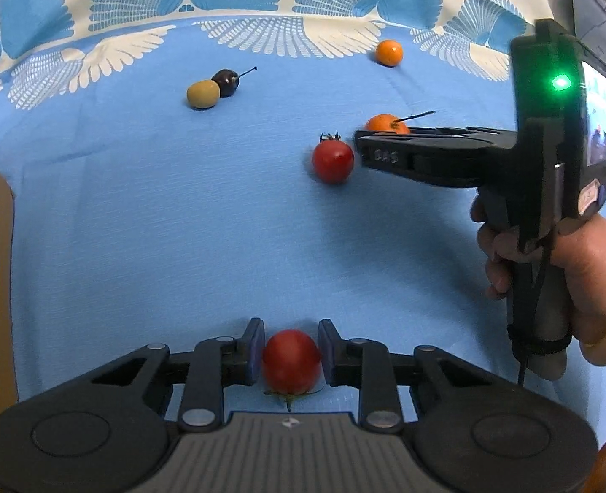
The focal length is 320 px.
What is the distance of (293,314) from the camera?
0.177 metres

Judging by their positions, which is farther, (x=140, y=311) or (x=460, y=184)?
(x=140, y=311)

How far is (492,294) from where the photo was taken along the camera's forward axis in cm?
17.4

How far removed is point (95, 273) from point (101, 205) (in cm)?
5.4

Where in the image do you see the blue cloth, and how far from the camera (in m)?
[133,222], 0.190 m

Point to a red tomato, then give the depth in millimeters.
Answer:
(292, 362), 132 millimeters

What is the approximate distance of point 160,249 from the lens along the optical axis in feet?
0.604

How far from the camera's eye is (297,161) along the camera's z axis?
0.768 ft

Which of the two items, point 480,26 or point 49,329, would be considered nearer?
point 49,329

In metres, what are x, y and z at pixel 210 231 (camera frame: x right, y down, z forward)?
(-0.059, -0.010, 0.196)

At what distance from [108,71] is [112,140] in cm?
12.9

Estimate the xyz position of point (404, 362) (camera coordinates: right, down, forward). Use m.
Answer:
(0.035, 0.039, 0.098)

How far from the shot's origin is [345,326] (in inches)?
6.98

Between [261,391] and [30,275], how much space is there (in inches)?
7.00

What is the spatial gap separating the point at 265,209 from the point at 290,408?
0.127 m

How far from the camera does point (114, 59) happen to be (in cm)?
27.5

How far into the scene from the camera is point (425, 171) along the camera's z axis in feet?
0.471

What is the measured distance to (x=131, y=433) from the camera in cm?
4.8

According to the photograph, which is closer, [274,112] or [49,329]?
[49,329]
